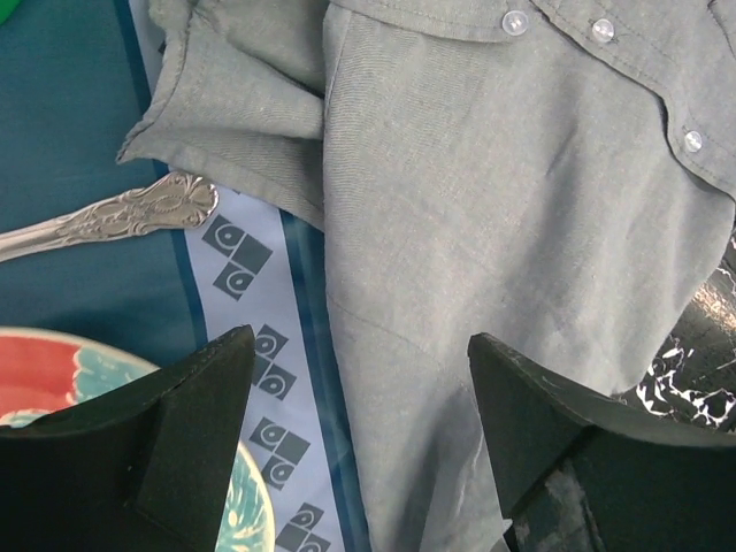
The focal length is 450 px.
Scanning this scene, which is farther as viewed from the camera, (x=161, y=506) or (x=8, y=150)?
(x=8, y=150)

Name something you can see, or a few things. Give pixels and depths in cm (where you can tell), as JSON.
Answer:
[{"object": "silver utensil handle", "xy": [125, 220], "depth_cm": 19.7}, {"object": "blue patterned placemat", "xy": [246, 321]}]

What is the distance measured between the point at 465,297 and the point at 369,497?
4.61 inches

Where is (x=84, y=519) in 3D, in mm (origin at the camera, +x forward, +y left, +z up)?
(63, 41, -34)

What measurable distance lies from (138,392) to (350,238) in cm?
12.4

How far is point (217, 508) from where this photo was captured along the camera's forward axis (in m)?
0.114

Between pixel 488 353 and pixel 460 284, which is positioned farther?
pixel 460 284

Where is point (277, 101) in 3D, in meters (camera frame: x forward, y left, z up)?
(0.179, 0.037, 0.071)

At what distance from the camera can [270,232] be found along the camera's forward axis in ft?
0.704

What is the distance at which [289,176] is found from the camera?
0.211 metres

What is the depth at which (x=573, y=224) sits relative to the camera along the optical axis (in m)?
0.229

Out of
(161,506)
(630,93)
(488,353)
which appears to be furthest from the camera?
(630,93)

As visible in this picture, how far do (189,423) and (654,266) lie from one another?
258 mm

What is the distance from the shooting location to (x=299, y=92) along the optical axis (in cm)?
18.7

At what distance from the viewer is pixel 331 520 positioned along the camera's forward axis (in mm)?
252

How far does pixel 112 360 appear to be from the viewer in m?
0.183

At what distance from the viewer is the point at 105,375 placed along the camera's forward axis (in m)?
0.188

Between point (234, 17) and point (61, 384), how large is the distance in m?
0.175
